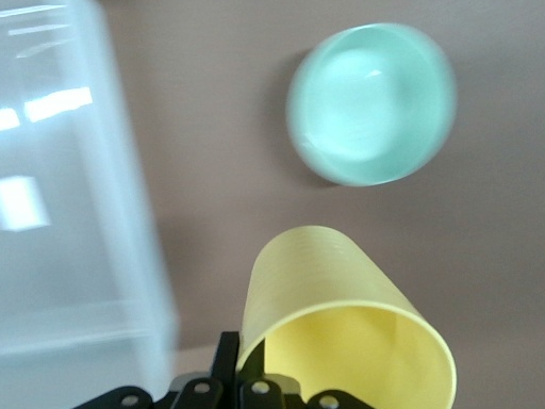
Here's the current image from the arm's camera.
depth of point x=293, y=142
Approx. 36.5 cm
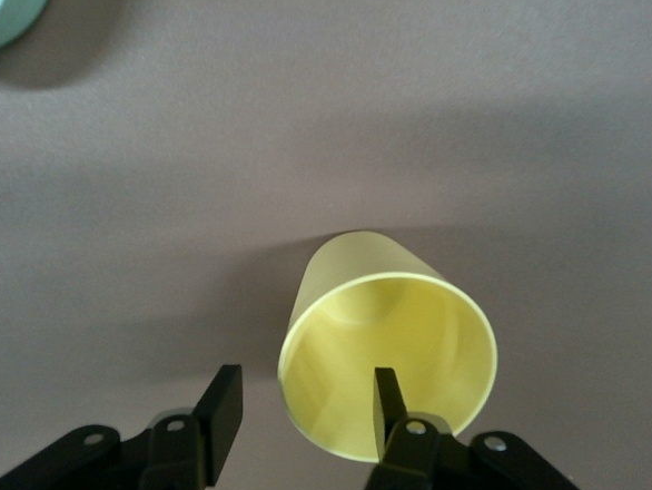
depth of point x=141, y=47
Approx. 18.5 cm
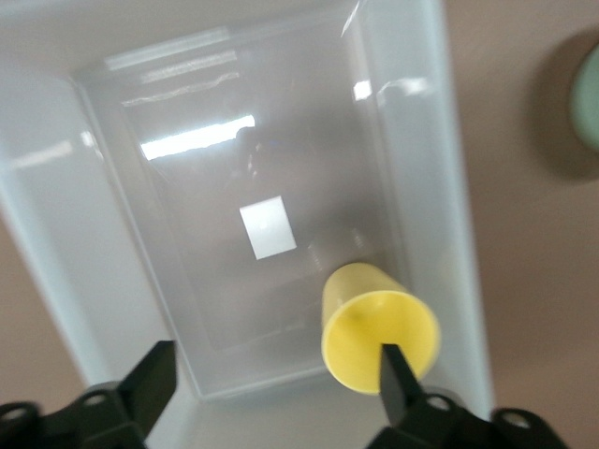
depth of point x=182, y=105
Approx. 27.4 cm
